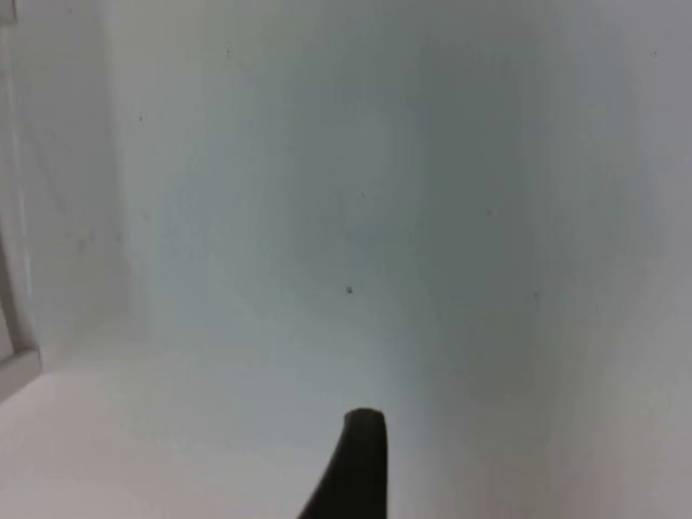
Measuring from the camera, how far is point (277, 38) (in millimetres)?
261

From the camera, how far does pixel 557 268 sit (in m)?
0.26

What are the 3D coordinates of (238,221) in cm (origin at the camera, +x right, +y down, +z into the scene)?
(-4.3, -2.3, 26.8)

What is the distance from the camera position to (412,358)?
265 millimetres

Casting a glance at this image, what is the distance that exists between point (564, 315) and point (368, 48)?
12.9 cm

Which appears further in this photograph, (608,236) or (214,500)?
(214,500)

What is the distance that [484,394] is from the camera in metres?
0.26

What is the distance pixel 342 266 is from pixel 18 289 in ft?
0.45

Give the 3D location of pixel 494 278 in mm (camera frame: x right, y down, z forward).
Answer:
(59, 0, 260)

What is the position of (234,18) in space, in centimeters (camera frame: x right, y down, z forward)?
(-4.4, -10.2, 26.2)

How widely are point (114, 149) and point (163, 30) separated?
5.1 cm

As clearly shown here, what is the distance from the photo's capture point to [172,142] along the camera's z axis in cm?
26.8

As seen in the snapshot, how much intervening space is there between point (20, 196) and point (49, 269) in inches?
1.28

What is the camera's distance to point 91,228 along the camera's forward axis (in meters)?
0.27

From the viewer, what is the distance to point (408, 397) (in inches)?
10.50

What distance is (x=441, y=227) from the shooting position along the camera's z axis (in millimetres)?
260

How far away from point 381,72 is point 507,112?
0.05 m

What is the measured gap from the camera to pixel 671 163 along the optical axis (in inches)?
9.86

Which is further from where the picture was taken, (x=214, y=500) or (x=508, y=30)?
(x=214, y=500)

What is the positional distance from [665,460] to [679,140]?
0.12 meters
